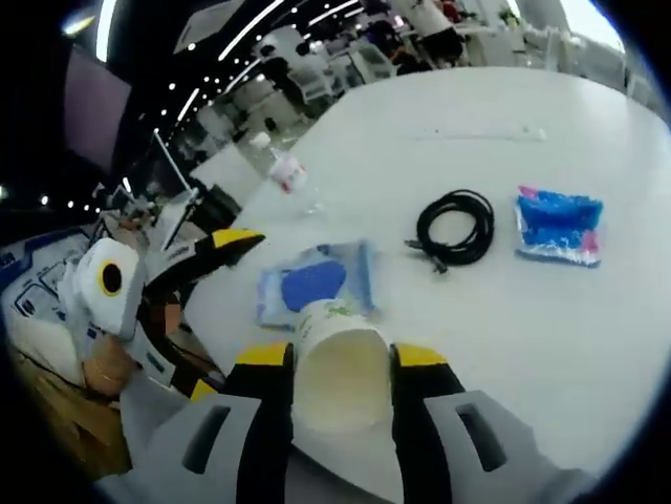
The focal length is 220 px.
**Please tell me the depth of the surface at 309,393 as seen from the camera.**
8.9 cm

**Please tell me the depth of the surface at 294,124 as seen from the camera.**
379.3 cm

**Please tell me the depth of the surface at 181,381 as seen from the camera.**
10.9 cm

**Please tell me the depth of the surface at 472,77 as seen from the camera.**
48.7 cm

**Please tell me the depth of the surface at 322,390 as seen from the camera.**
8.9 cm

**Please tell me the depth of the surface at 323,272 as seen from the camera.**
30.9 cm

